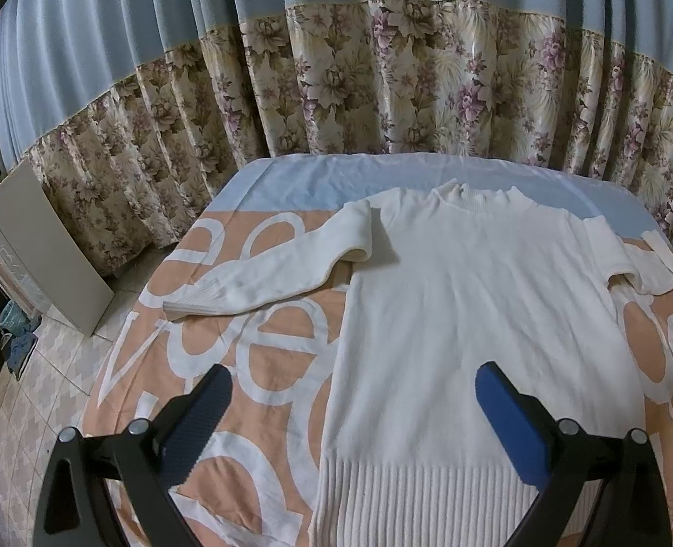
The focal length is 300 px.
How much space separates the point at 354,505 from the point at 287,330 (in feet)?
0.688

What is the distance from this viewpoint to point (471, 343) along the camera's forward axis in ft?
0.945

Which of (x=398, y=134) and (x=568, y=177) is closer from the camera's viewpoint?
(x=568, y=177)

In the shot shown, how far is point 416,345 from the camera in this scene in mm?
299

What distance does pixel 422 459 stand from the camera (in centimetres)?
21.4

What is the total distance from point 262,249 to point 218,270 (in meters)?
0.077

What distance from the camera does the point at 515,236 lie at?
15.49 inches

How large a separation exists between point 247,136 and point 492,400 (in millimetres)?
936

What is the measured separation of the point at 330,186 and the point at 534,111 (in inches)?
23.82

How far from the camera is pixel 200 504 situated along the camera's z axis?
19.5 centimetres

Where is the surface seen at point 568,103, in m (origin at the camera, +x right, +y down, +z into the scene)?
(0.642, -0.487, 0.532)

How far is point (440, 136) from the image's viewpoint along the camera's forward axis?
31.41 inches

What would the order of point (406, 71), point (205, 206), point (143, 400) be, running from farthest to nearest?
point (205, 206) > point (406, 71) > point (143, 400)

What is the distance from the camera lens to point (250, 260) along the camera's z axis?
440 mm

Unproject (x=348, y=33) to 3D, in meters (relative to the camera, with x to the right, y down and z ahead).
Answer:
(0.023, -0.672, 0.628)

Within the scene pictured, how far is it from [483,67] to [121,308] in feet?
5.887

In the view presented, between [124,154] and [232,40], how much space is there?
807 mm

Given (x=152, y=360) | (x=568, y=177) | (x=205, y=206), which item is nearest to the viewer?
(x=152, y=360)

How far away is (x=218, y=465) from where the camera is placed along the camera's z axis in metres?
0.229

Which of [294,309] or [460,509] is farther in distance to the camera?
[294,309]

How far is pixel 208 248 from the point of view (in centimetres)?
47.9

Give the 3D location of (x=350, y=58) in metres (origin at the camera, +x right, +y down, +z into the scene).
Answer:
(0.031, -0.615, 0.686)

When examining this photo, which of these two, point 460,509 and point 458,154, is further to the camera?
point 458,154
